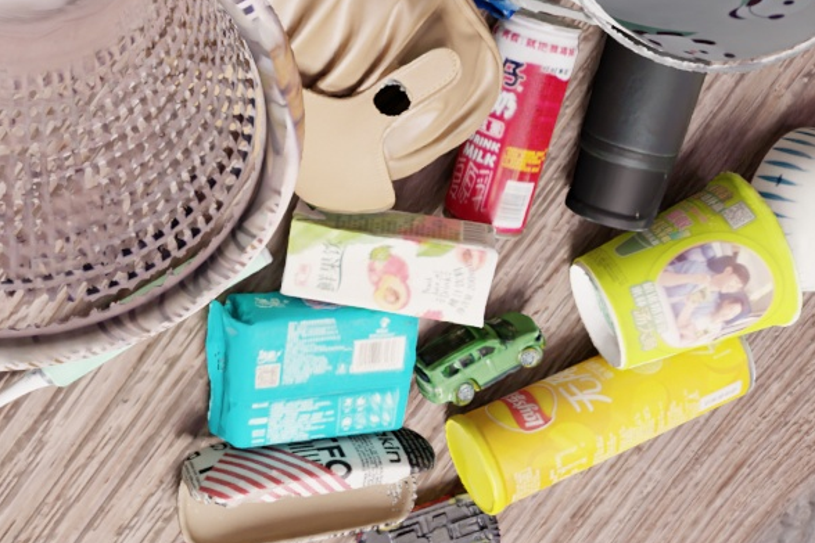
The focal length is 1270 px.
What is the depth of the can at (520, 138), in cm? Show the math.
Opposite edges: (543, 21), (481, 223)
Actual span across the view ≈ 12.9 cm
Apparent span = √((543 − 481)² + (223 − 21)²) = 211 px
Depth = focal length × actual span ÷ apparent span = 1270 × 12.9 ÷ 211 = 77.6 cm
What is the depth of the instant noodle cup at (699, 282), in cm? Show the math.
Opposite edges: (575, 301), (789, 243)
Actual span across the view ≈ 14.8 cm
Apparent span = √((789 − 575)² + (301 − 243)²) = 222 px
Depth = focal length × actual span ÷ apparent span = 1270 × 14.8 ÷ 222 = 84.7 cm
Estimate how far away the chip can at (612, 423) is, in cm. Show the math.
Opposite edges: (458, 474), (747, 345)
Actual span across the view ≈ 22.0 cm
Apparent span = √((747 − 458)² + (474 − 345)²) = 316 px
Depth = focal length × actual span ÷ apparent span = 1270 × 22.0 ÷ 316 = 88.4 cm
